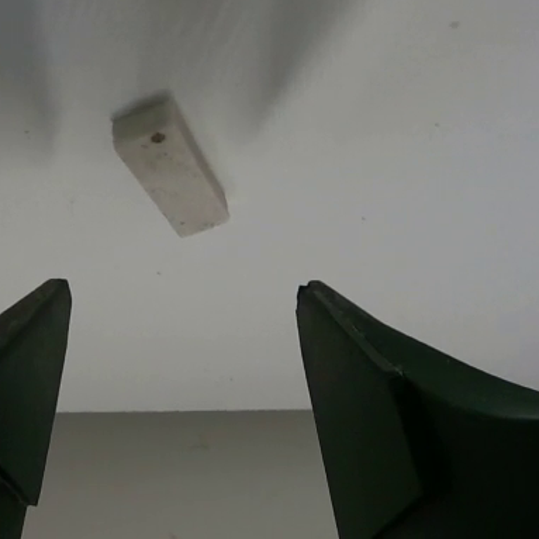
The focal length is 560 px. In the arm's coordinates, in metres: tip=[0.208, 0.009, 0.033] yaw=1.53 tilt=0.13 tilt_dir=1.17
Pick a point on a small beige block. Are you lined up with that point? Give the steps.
Small beige block: at (155, 144)
Where the gripper would land: (164, 165)
Error right in the image ≈ -0.001 m
Error up in the image ≈ 0.010 m
Image right, in the arm's axes = (cos(yaw), sin(yaw)) = (cos(1.53), sin(1.53)) = (0.041, 0.999)
Image up, in the arm's axes = (-sin(yaw), cos(yaw)) = (-0.999, 0.041)
Move = error right × image right + error up × image up = -0.001 × (0.041, 0.999) + 0.010 × (-0.999, 0.041) = (-0.010, -0.001) m
Target = tip + move = (0.208, 0.009) + (-0.010, -0.001) = (0.198, 0.008) m
Distance to move = √((-0.010)² + (-0.001)²) = 0.010 m
Lined up (within 0.02 m)? 0.010 < 0.02, so yes
